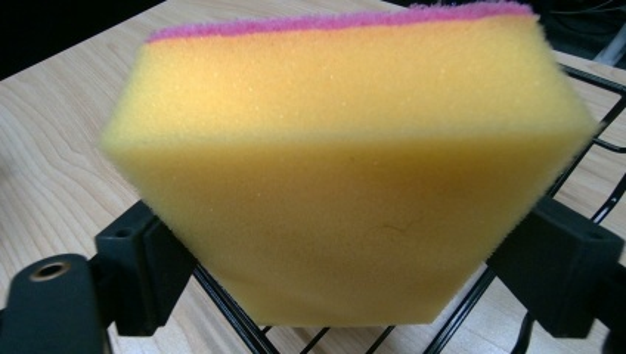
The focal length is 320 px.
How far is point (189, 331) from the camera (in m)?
0.167
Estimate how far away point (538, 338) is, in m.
0.148
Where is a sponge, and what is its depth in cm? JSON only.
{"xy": [347, 168], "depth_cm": 4.2}
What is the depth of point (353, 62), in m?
0.042
